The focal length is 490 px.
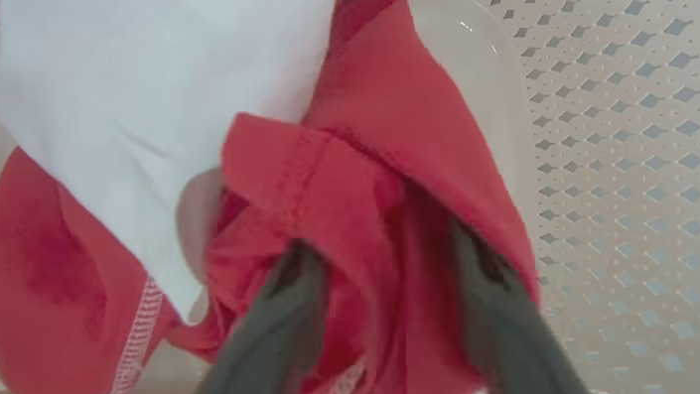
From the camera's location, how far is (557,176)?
0.685 ft

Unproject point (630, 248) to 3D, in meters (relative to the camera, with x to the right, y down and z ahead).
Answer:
(0.109, 0.021, 0.182)

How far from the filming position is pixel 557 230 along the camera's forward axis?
214mm

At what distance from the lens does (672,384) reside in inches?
6.59

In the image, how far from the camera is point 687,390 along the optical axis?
16.3 cm

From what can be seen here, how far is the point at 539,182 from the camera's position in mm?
219

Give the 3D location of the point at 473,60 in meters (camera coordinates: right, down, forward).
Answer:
(0.057, -0.064, 0.218)

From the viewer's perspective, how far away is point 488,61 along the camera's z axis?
21.3 cm

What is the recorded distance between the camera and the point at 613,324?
191 mm

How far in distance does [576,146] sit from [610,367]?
0.294 feet

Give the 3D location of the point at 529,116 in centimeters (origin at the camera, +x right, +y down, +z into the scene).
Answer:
(8.1, -3.6, 21.2)

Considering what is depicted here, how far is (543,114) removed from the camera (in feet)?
0.671

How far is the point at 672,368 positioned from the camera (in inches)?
6.63
